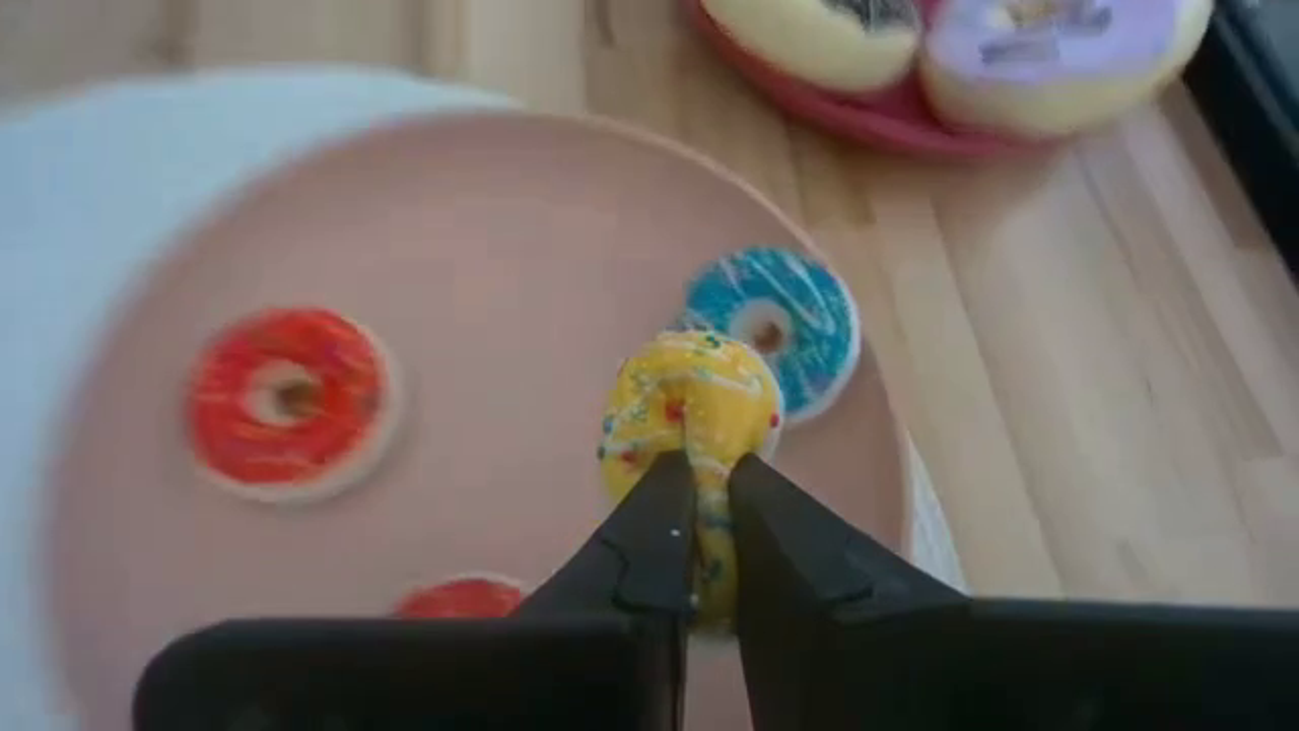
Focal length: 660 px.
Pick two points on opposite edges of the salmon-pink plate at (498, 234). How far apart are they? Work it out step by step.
Physical span ≈ 18.6 cm
Edges: (51, 498), (802, 235)
Span in pixels = √((802 - 51)² + (498 - 235)²) = 796 px
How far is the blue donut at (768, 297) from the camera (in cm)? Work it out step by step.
Physical span ≈ 4.6 cm
Edges: (714, 263), (847, 379)
Span in pixels = √((847 - 714)² + (379 - 263)²) = 176 px
Distance = focal length · physical span / span in pixels = 660 · 4.6 / 176 = 17.2 cm
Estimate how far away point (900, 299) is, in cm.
21.4
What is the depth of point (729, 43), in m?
0.226
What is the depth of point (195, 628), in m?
0.147
